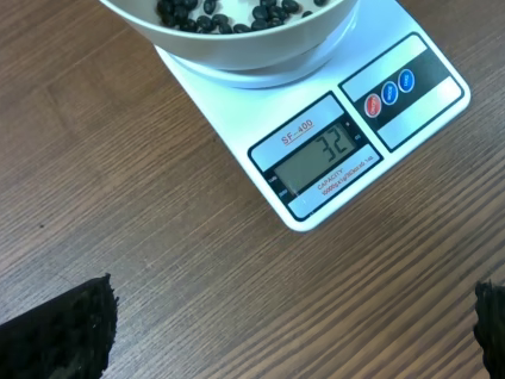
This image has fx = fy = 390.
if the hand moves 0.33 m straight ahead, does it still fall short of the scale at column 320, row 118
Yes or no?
no
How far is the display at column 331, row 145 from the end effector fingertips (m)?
0.157 m
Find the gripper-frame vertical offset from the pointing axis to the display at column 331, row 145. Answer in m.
0.024 m down
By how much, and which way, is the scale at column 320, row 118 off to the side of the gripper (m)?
0.011 m to the right
